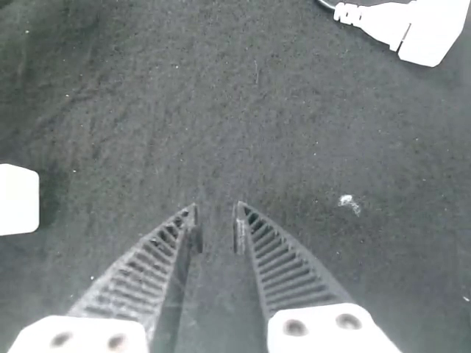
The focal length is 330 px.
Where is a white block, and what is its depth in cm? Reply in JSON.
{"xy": [15, 198], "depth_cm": 14.7}
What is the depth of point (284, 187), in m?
0.165
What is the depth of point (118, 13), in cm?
18.8
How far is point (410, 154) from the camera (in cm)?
16.9
